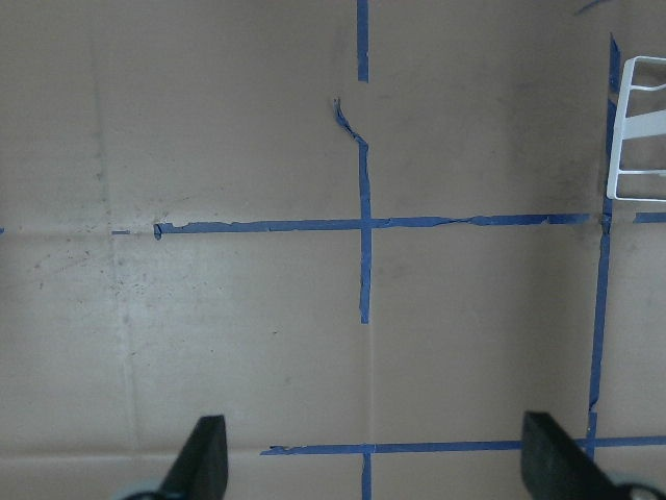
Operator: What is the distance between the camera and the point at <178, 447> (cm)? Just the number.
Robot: 50.7
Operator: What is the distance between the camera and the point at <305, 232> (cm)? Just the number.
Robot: 47.3
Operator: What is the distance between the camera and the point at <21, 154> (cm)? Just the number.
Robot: 45.9
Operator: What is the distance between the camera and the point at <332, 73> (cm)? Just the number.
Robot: 45.0
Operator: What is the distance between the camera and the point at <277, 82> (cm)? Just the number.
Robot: 45.1
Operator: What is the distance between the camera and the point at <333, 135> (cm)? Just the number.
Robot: 45.9
